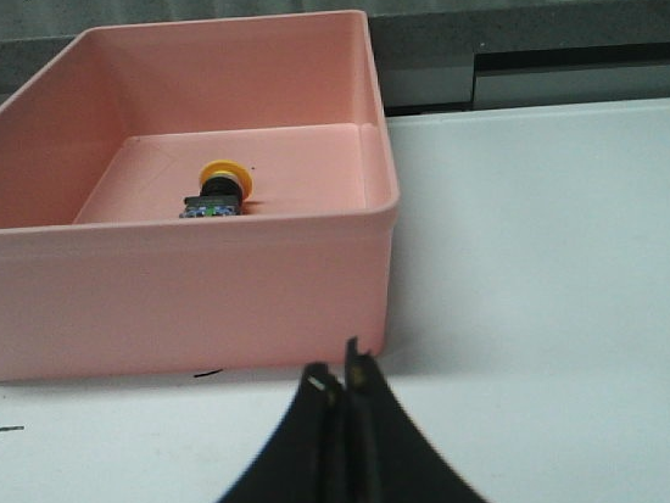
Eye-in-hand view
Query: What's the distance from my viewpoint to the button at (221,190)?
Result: Around 41.0 centimetres
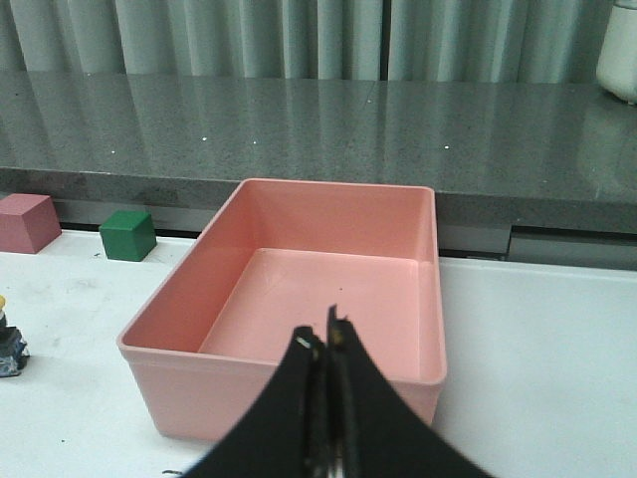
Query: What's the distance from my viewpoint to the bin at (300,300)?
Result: Around 56.0 centimetres
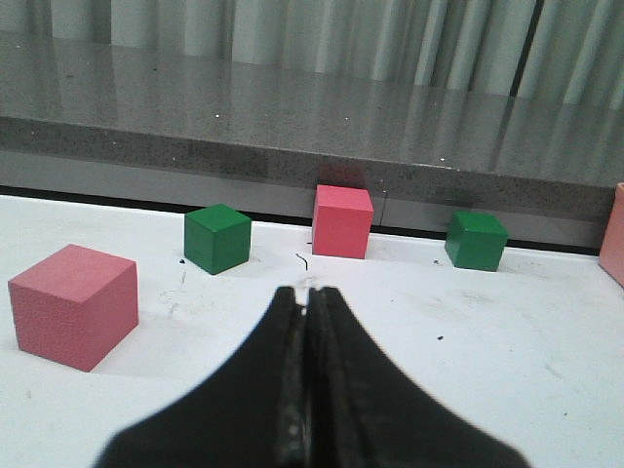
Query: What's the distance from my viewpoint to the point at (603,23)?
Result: Around 109.6 centimetres
